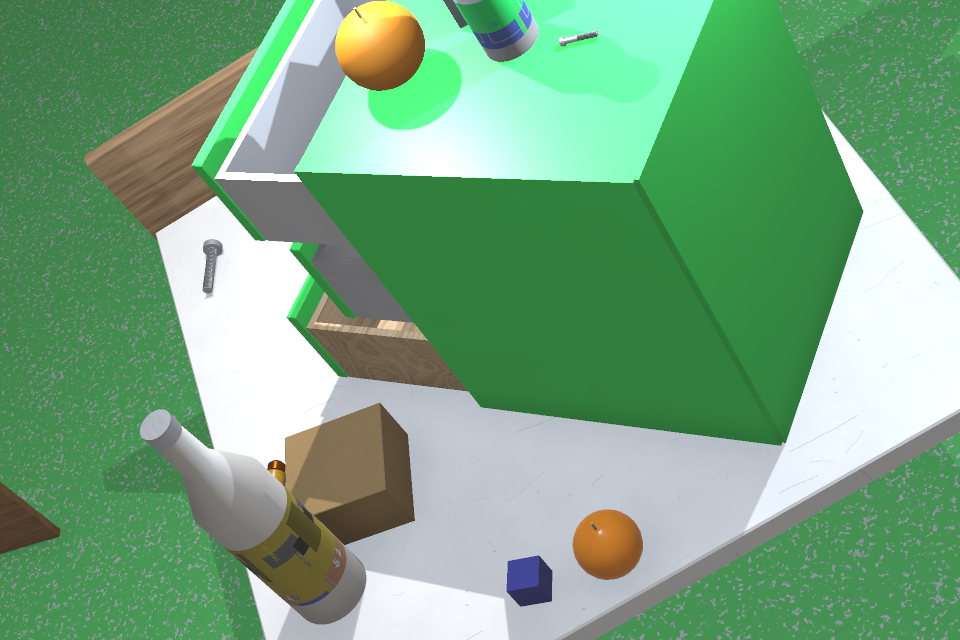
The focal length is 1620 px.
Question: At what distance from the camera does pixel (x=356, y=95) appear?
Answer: 4.5 feet

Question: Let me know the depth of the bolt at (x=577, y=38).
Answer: 4.2 feet

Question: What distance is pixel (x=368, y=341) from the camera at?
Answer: 5.3 feet

